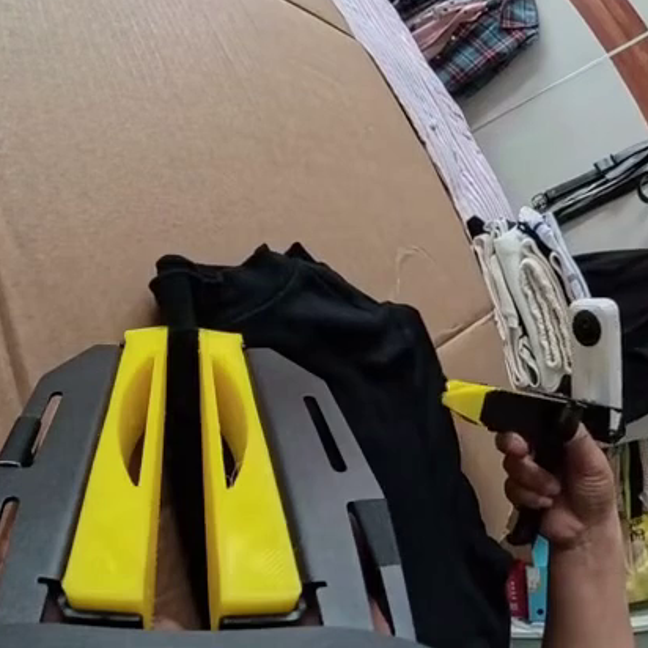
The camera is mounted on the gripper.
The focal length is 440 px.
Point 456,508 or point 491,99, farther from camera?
Point 491,99.

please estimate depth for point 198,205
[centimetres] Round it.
52 cm.

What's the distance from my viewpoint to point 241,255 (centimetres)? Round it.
56 cm.

